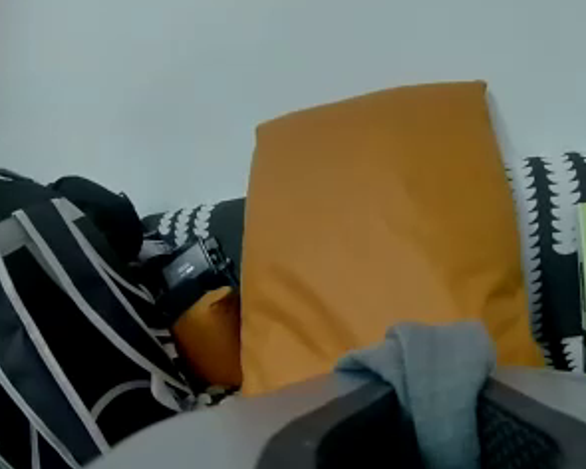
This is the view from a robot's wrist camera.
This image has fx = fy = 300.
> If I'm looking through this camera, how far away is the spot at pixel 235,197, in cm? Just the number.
63.5
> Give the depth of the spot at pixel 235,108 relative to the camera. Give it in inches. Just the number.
23.0
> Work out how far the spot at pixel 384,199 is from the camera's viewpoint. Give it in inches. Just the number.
11.7
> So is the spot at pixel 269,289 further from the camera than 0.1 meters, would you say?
Yes
